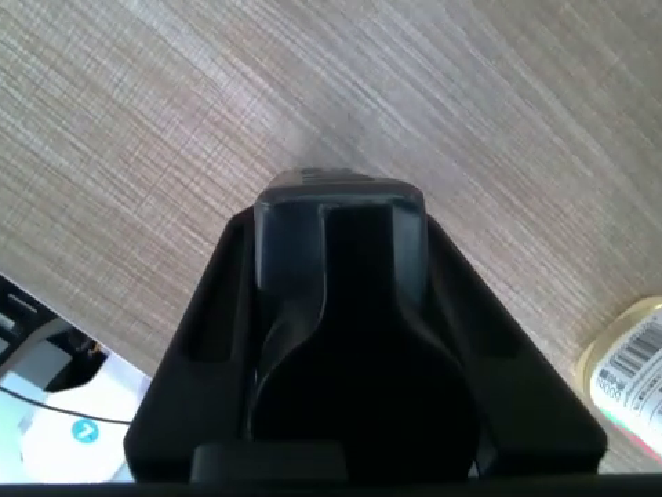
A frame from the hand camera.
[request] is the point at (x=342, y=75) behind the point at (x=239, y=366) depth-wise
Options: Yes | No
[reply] Yes
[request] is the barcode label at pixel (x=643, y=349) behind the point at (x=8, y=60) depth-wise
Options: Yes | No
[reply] Yes
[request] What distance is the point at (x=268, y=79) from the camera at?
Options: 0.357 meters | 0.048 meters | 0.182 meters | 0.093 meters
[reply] 0.182 meters
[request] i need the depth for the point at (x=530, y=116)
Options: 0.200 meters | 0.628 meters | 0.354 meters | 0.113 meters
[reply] 0.200 meters
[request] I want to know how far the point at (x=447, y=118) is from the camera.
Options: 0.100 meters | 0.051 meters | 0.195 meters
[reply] 0.195 meters
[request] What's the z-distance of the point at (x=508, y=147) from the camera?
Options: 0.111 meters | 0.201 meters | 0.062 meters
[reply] 0.201 meters
